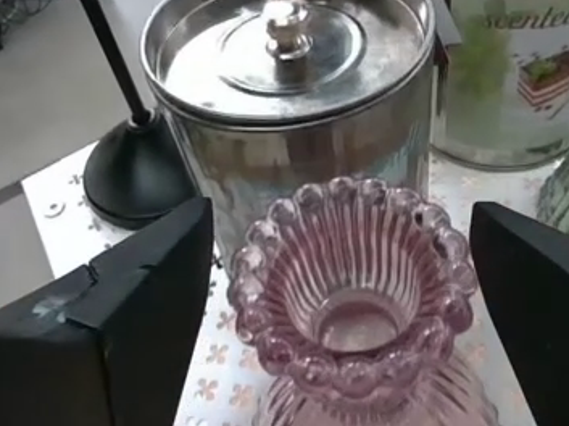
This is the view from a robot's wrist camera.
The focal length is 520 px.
Looking down the gripper's axis, the fingertips are behind the thin black candlestick near <136, 173> by 9.8 centimeters.
The thin black candlestick near <136, 173> lies to the gripper's left.
